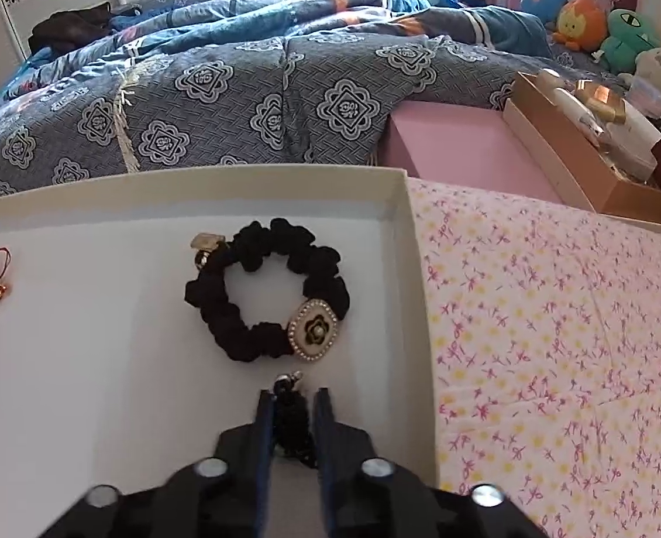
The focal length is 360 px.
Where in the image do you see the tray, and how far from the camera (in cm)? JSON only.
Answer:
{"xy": [402, 272], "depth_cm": 15.2}

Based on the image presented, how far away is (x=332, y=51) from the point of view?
0.431 metres

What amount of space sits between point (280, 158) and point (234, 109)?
102mm

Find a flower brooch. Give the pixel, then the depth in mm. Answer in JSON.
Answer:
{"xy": [270, 295], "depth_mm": 157}

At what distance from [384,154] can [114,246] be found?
0.374 meters

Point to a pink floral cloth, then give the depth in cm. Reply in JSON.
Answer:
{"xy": [583, 360], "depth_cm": 14.2}

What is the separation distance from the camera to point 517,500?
0.348 feet

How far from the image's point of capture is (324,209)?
17.9 centimetres

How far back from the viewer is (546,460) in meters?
0.115

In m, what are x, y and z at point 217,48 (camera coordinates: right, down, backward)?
(-0.165, -0.354, -0.473)

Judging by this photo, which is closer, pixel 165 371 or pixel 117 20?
pixel 165 371

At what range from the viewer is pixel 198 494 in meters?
0.060

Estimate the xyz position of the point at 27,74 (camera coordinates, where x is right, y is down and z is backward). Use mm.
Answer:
(-1451, -1047, -1115)

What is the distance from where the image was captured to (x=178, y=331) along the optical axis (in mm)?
146

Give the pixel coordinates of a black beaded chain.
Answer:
[293, 424]

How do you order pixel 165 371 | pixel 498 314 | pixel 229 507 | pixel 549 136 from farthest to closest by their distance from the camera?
pixel 549 136
pixel 498 314
pixel 165 371
pixel 229 507

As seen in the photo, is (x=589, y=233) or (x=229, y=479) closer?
(x=229, y=479)

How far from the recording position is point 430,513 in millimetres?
59

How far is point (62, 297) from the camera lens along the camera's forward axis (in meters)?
0.155

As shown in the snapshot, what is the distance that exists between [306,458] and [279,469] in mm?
12

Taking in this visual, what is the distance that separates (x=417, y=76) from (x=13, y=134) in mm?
637
